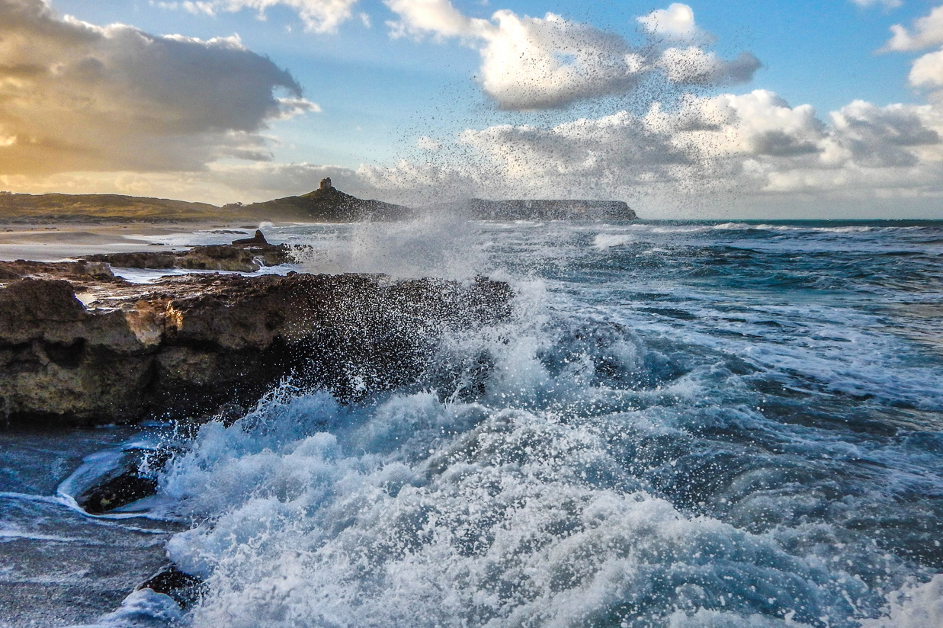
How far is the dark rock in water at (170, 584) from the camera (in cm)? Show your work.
Opposite edges: (146, 580), (196, 601)
Actual size ≈ 29.4 cm
Apparent size = √((196 - 146)² + (601 - 580)²) = 54 px
Focal length ≈ 560 px
Depth = focal length · actual size / apparent size = 560 · 29.4 / 54 = 304.9 cm
